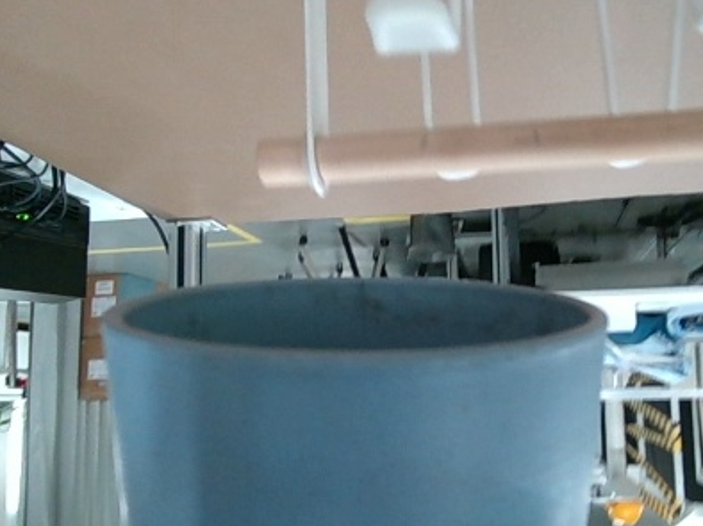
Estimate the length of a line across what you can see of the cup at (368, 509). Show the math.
Real span: about 6.1 cm
Edges: (124, 509), (587, 509)
Span in pixels = 587 - 124 = 463 px
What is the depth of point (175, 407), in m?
0.077
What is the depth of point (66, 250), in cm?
84.7
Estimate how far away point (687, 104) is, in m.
0.589
